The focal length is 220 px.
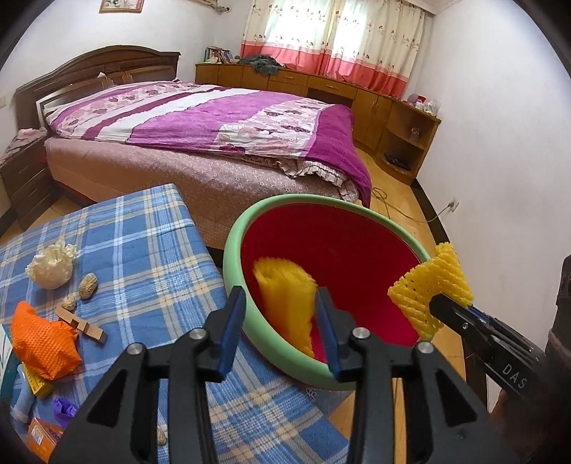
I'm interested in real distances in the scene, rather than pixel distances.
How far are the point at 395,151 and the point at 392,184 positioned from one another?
0.59 m

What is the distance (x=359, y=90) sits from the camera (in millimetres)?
2164

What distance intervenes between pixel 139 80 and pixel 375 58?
2.94 meters

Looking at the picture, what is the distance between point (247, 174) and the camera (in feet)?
1.95

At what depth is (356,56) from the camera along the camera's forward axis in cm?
211.5

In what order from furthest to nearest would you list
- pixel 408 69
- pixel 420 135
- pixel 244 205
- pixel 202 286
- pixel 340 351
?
1. pixel 408 69
2. pixel 420 135
3. pixel 244 205
4. pixel 202 286
5. pixel 340 351

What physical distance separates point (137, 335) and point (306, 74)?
9.945ft

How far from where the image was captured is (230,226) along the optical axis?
0.65m

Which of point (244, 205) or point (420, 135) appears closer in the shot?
point (244, 205)

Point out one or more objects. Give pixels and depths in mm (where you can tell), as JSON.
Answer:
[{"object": "bed", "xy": [214, 136], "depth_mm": 627}, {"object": "yellow foam net", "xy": [286, 296]}, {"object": "crumpled white wrapper", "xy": [51, 264]}, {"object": "orange foam net", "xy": [43, 342]}, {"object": "wooden clip", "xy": [82, 325]}, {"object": "plaid table", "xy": [143, 250], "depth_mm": 221}]

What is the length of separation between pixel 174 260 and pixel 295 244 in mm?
171

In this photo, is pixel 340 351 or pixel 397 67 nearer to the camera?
pixel 340 351

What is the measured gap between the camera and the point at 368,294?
33.1 centimetres

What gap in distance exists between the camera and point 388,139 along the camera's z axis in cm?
216.9

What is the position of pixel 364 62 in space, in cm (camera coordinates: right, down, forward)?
(111.8, -237.1, 214.3)

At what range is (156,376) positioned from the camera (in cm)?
6.1

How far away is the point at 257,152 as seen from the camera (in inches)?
23.52

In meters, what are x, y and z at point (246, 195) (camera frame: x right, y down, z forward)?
(-0.099, -0.110, 0.589)
